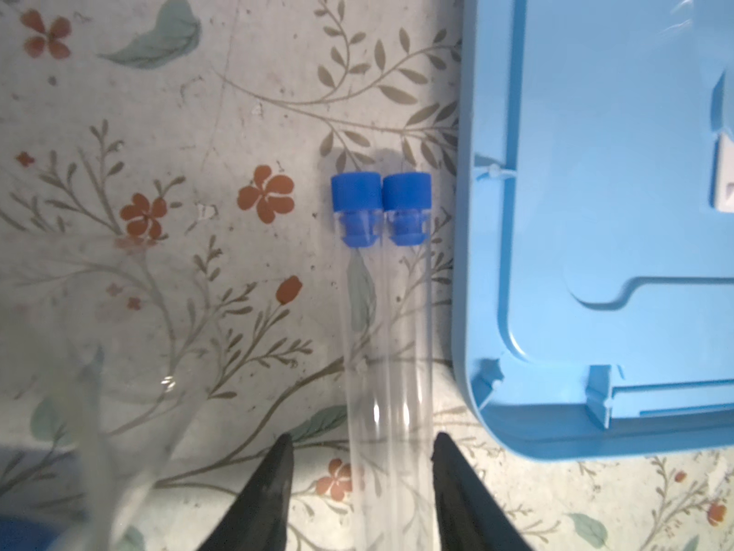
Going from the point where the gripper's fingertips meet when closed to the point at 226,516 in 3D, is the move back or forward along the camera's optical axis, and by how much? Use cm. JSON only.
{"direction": "back", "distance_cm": 3.0}

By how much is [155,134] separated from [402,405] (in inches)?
4.50

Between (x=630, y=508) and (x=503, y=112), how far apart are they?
17.1 centimetres

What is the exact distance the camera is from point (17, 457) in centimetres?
9.0

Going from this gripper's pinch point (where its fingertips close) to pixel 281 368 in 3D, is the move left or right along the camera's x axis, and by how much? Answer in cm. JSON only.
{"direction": "left", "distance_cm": 2.6}

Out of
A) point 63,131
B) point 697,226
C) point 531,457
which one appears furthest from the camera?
point 697,226

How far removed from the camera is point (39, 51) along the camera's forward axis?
0.268 ft

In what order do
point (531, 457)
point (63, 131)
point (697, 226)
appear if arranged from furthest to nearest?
point (697, 226) > point (531, 457) > point (63, 131)

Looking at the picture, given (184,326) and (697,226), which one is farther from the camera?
(697,226)

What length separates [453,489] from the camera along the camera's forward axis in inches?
2.93

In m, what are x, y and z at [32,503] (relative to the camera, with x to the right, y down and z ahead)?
(-0.102, 0.065, 0.092)

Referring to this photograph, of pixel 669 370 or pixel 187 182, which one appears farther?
pixel 669 370

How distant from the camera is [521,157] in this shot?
10.8cm

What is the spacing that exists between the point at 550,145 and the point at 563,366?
79 mm

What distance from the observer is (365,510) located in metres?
0.11

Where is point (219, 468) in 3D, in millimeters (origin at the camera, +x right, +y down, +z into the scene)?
(-49, 60, 102)

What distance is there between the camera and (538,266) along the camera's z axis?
0.11m

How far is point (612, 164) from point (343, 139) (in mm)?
99

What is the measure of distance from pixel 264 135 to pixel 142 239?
0.05m

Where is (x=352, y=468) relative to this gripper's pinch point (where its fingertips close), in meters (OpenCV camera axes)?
(-0.003, 0.014, 0.018)

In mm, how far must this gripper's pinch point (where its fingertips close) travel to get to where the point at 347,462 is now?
21

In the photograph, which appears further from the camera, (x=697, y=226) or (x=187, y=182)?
(x=697, y=226)

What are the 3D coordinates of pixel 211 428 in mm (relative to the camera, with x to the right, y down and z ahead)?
(-51, 47, 100)

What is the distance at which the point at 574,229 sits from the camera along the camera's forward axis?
0.378 ft

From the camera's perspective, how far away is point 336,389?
108 mm

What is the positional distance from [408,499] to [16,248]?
0.15 m

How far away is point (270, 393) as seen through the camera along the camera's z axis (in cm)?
10.3
